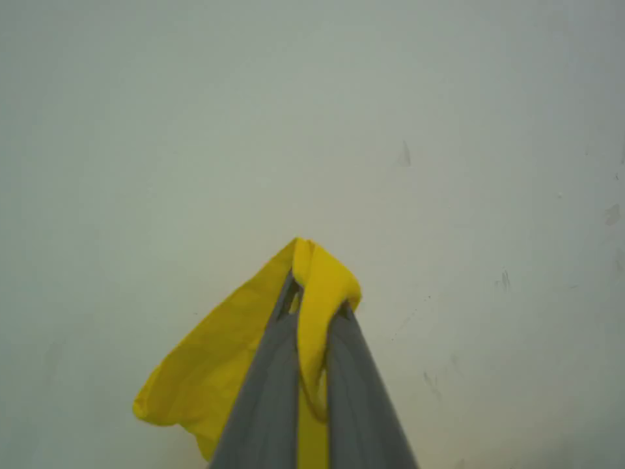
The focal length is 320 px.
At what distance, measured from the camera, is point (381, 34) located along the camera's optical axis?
0.173 meters

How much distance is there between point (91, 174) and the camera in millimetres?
169

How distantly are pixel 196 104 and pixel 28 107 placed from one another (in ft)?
0.267

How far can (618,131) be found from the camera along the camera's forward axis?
0.210 meters

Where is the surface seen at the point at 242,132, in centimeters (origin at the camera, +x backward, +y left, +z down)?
(-17.5, 3.8, -5.5)

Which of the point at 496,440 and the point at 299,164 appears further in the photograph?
the point at 496,440

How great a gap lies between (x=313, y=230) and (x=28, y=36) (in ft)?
0.581

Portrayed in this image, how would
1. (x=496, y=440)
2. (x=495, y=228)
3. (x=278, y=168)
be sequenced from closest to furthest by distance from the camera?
(x=278, y=168) < (x=495, y=228) < (x=496, y=440)

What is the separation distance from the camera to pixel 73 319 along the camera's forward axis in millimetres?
187

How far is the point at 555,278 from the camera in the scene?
0.751ft

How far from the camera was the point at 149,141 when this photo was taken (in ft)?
0.555

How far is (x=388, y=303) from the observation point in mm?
212

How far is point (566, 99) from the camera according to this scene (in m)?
0.199

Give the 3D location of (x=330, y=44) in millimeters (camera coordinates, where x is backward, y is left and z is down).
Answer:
(-171, -10, -103)

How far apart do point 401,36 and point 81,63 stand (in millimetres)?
171

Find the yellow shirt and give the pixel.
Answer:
[206, 372]

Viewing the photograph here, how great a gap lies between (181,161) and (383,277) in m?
0.138
